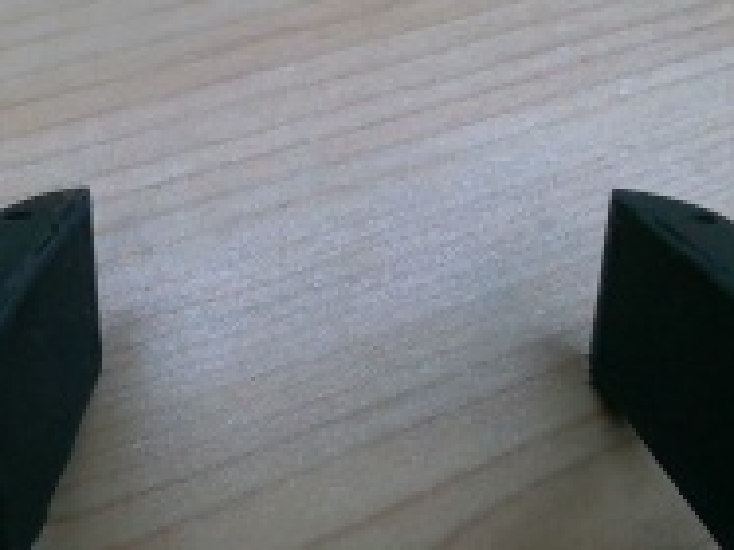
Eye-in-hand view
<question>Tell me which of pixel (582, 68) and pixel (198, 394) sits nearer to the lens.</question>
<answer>pixel (198, 394)</answer>
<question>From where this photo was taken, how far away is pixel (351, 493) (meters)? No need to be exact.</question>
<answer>0.10</answer>
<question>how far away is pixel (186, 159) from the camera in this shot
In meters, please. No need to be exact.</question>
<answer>0.12</answer>
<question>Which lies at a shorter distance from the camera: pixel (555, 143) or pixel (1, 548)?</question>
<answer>pixel (1, 548)</answer>
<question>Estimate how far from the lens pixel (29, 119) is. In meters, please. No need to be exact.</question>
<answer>0.12</answer>
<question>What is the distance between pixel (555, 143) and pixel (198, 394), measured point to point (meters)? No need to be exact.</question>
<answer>0.06</answer>
